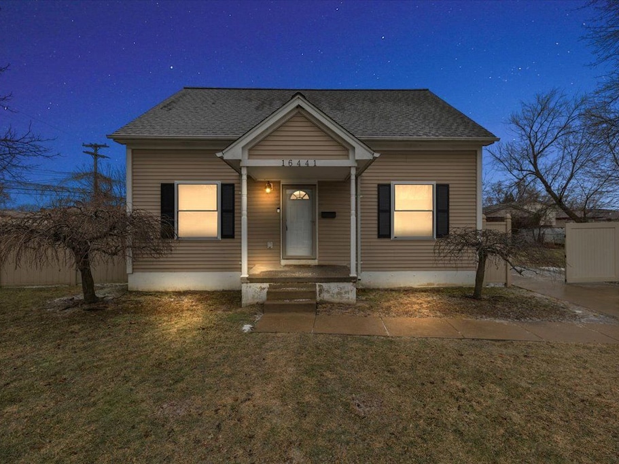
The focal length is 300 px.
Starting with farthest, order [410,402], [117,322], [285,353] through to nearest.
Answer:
[117,322] > [285,353] > [410,402]

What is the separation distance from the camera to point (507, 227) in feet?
26.8

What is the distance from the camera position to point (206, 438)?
97.0 inches

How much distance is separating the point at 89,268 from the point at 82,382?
12.6 feet

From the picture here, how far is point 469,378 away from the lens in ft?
10.9

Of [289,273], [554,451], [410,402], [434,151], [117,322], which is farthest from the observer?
[434,151]

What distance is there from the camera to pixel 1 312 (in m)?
6.30

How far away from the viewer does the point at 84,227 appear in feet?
18.5

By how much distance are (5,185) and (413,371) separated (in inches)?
496

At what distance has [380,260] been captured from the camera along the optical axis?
8.37 metres

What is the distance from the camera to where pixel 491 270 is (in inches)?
339

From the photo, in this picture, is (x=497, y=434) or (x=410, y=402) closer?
(x=497, y=434)

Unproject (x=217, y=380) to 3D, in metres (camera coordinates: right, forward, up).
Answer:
(-1.03, 3.38, -1.66)

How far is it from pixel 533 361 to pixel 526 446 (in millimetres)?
1840

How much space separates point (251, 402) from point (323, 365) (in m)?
1.05

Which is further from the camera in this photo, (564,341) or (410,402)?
(564,341)

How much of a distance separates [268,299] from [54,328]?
3.70 m

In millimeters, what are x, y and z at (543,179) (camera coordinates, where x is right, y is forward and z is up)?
(16550, 20910, 3776)

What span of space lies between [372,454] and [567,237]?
31.3 ft

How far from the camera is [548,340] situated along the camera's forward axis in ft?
14.6

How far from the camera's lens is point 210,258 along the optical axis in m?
8.34

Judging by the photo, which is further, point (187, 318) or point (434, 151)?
point (434, 151)

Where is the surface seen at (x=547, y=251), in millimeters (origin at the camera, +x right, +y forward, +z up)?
(4851, 6024, -381)
